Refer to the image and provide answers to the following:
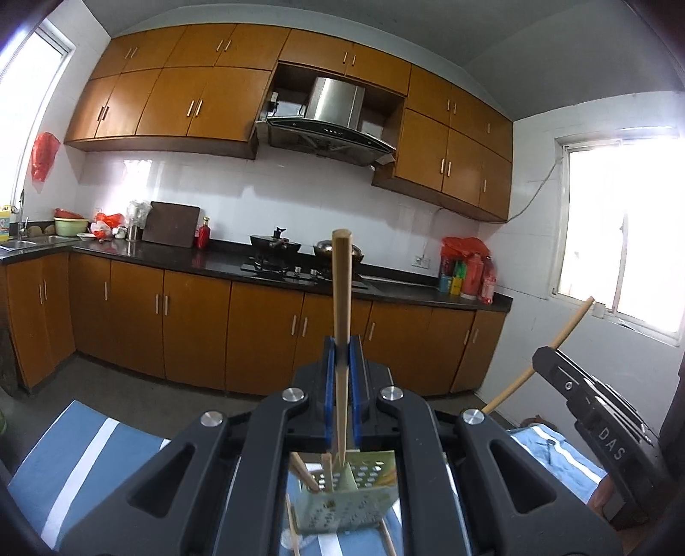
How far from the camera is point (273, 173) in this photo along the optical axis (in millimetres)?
1679

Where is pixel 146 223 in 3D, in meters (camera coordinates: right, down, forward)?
(-1.369, -0.391, 1.441)

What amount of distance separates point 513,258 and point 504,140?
3.383ft

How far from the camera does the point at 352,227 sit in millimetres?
1886

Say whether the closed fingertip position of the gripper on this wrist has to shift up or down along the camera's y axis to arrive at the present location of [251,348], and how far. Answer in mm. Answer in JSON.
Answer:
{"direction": "down", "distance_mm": 333}

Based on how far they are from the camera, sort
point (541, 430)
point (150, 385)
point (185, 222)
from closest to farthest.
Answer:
1. point (541, 430)
2. point (150, 385)
3. point (185, 222)

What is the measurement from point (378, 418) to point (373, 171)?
77.68 inches

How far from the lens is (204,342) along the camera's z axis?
122.9 cm

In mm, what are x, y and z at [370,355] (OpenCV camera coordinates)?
(162, 443, 1479)

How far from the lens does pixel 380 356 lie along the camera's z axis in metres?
1.50

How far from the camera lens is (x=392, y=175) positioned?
154.7 cm

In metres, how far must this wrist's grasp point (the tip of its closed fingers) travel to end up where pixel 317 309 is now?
1.23

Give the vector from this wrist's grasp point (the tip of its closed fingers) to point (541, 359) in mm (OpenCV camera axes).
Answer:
(131, 18, 0)

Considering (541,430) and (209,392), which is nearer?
(541,430)

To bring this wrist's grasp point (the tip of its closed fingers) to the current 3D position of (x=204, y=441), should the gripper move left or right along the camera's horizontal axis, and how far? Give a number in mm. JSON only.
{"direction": "left", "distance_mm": 36}

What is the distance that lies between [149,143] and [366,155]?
4.896 ft

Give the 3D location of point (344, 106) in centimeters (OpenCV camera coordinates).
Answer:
(1.5, -109.9, 141.7)

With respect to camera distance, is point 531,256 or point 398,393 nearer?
point 398,393

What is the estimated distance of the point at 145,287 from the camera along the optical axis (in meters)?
1.09

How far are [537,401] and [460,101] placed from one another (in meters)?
2.26

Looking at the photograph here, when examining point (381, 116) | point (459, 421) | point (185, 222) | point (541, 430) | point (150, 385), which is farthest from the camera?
point (381, 116)

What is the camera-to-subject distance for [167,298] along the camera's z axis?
3.728 feet

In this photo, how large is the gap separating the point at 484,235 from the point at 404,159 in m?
1.11

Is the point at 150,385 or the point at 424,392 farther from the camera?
the point at 424,392

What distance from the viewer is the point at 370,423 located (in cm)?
7.0

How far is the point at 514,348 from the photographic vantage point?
5.234 ft

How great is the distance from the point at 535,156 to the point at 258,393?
8.567ft
